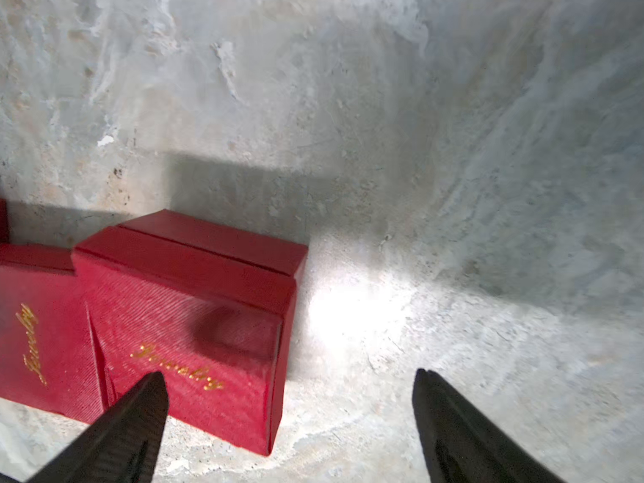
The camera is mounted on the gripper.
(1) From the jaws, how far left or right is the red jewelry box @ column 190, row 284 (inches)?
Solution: left 1.3 in
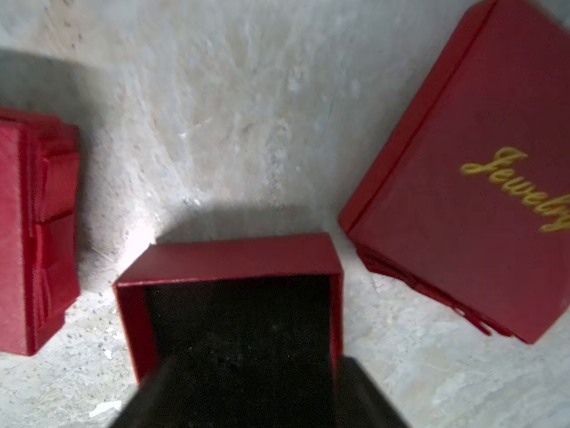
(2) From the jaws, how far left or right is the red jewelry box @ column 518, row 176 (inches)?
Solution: right 3.5 in
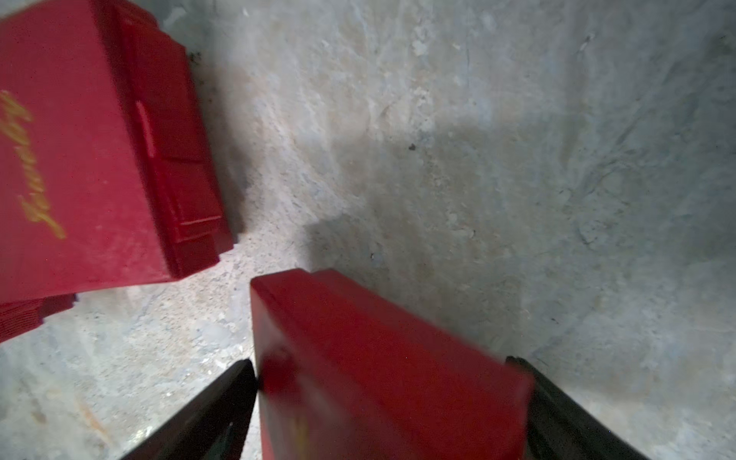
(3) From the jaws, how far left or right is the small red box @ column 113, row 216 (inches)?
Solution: left 3.4 in
